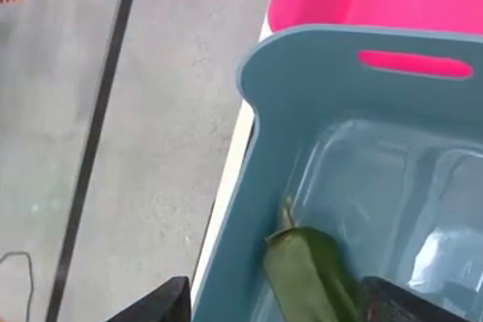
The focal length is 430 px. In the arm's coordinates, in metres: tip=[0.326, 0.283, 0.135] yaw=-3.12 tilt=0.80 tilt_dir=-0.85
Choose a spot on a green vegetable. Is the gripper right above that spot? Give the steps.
Green vegetable: at (312, 281)
Going straight down, the gripper lands at: (401, 311)
Gap right in the picture: about -0.035 m
Gap up in the picture: about 0.015 m
Picture right, in the arm's axes = (cos(yaw), sin(yaw)) = (cos(-3.12), sin(-3.12)) = (-1.000, -0.022)
Picture up, in the arm's axes = (-sin(yaw), cos(yaw)) = (0.022, -1.000)
Move = gap right * picture right + gap up * picture up = -0.035 * (-1.000, -0.022) + 0.015 * (0.022, -1.000) = (0.035, -0.014) m
Target = tip + move = (0.326, 0.283) + (0.035, -0.014) = (0.361, 0.269) m
Length of the move = sqrt(0.035^2 + (-0.014)^2) = 0.038 m
Lined up (within 0.02 m)? 0.038 >= 0.02, so no
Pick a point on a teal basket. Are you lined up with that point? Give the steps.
Teal basket: at (441, 167)
Going straight down, the gripper lands at: (401, 311)
Gap right in the picture: about 0.027 m
Gap up in the picture: about 0.070 m
Picture right, in the arm's axes = (cos(yaw), sin(yaw)) = (cos(-3.12), sin(-3.12)) = (-1.000, -0.022)
Picture up, in the arm's axes = (-sin(yaw), cos(yaw)) = (0.022, -1.000)
Move = gap right * picture right + gap up * picture up = 0.027 * (-1.000, -0.022) + 0.070 * (0.022, -1.000) = (-0.025, -0.071) m
Target = tip + move = (0.326, 0.283) + (-0.025, -0.071) = (0.301, 0.212) m
Length of the move = sqrt((-0.025)^2 + (-0.071)^2) = 0.075 m
Lined up (within 0.02 m)? 0.075 >= 0.02, so no
